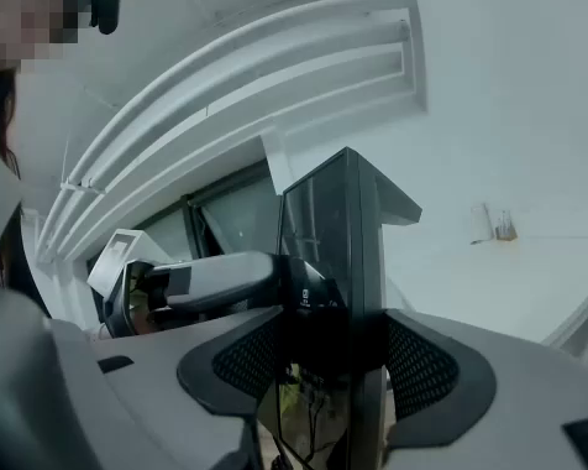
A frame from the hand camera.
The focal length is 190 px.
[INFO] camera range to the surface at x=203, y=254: 156.3 centimetres
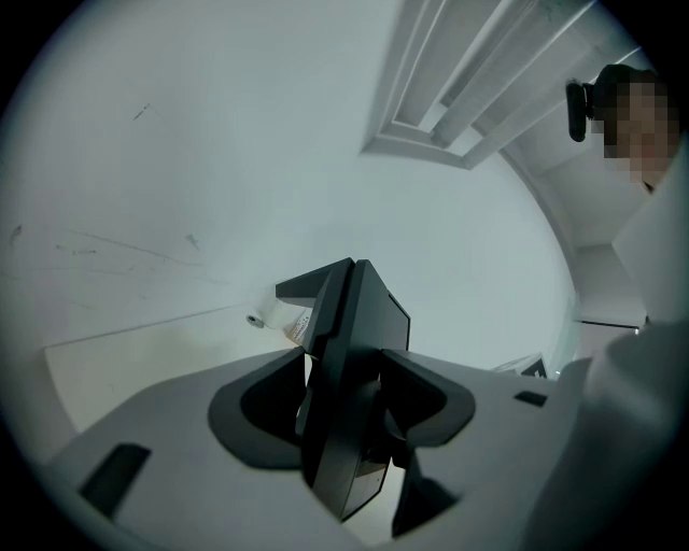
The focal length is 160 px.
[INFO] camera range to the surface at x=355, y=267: 11.9 centimetres
